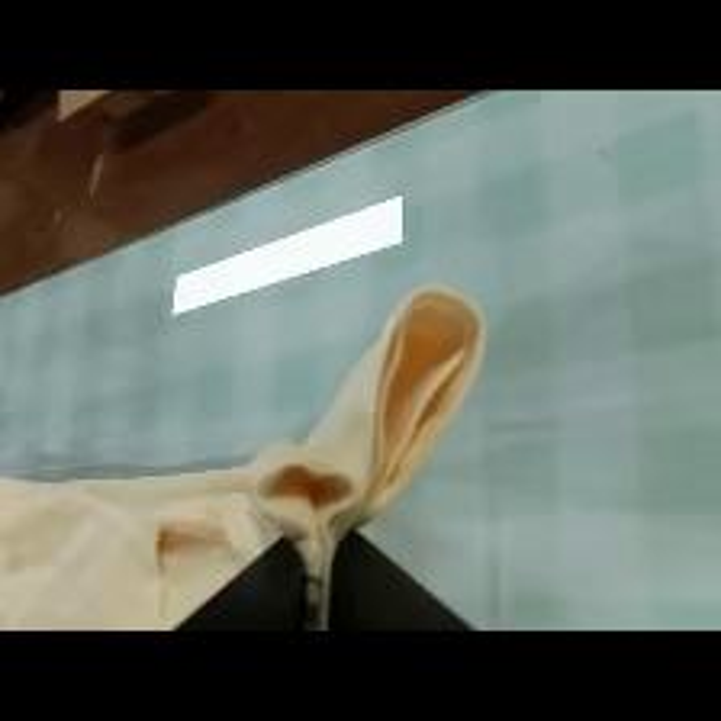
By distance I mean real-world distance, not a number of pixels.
the spot at (529, 304) to the spot at (223, 410) dist: 22.3 cm
measured distance the spot at (680, 374) to the spot at (587, 130): 14.6 cm
the spot at (587, 130) z distance from camera: 39.2 cm
more distant of the spot at (210, 317) / the spot at (436, 146): The spot at (210, 317)
farthest of the spot at (223, 410) and the spot at (69, 294): The spot at (69, 294)
farthest of the spot at (529, 304) and the spot at (680, 374): The spot at (529, 304)
the spot at (210, 317) distance from the spot at (436, 146): 20.0 cm
